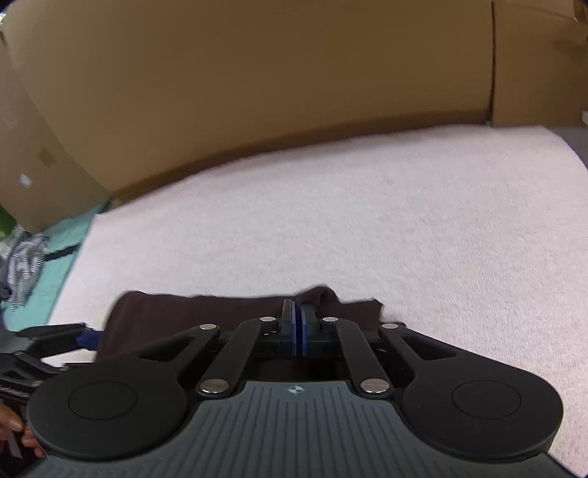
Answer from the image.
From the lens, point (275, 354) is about 9 centimetres away.
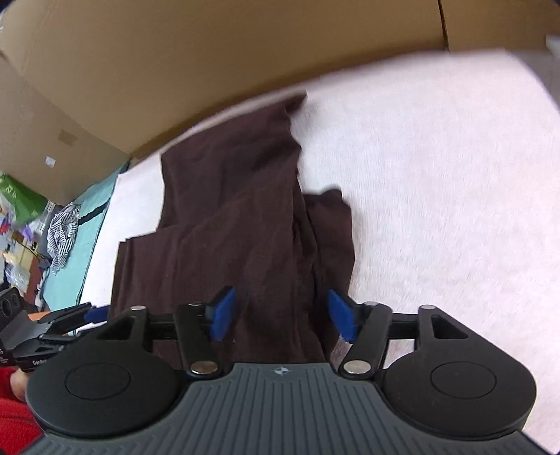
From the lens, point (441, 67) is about 22 centimetres away.
